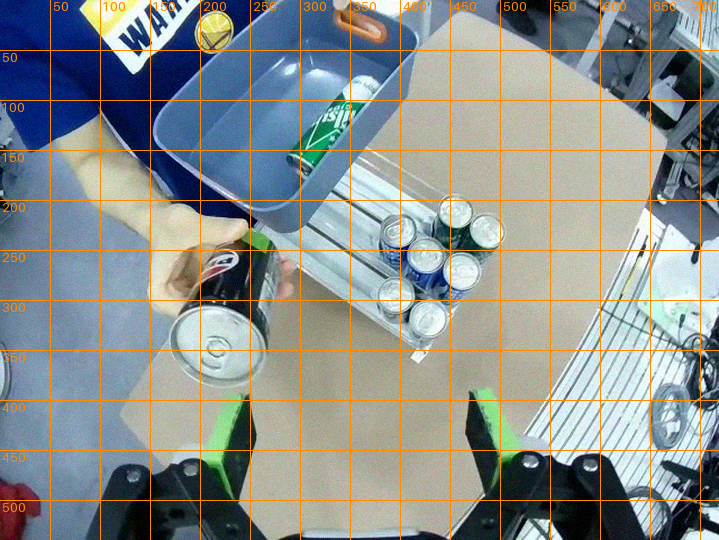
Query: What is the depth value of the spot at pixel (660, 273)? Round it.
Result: Roughly 76cm.
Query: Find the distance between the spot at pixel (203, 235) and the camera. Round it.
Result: 32cm, roughly.
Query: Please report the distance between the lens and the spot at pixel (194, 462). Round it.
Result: Maybe 9cm.
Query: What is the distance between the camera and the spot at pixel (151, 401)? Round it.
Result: Roughly 66cm.
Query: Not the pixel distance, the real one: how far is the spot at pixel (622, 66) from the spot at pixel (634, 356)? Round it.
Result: The distance is about 201cm.
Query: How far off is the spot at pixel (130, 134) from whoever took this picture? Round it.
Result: The depth is 50cm.
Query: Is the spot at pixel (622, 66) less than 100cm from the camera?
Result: No
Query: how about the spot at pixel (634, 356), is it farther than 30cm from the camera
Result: Yes
